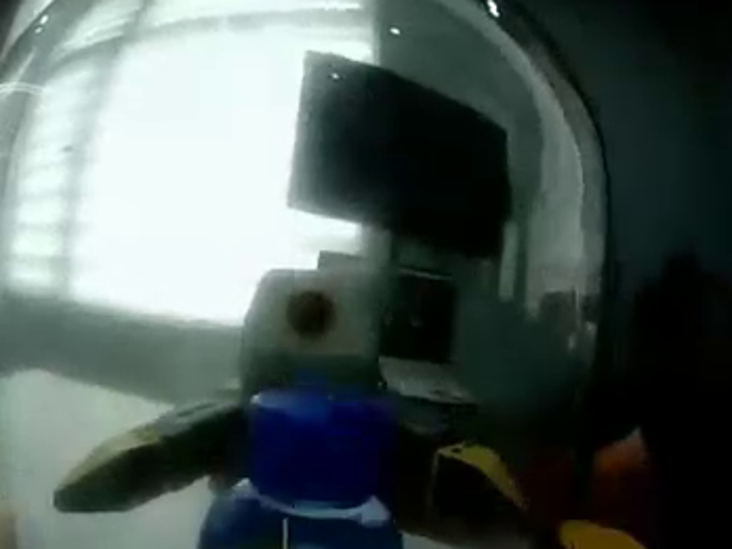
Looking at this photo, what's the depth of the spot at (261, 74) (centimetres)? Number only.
145.4
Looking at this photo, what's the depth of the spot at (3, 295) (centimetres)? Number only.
135.0
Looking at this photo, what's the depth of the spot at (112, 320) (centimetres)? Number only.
133.9
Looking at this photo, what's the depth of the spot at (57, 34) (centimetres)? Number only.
149.9
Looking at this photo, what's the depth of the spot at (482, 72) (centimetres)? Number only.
140.9
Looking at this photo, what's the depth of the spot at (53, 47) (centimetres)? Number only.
149.9
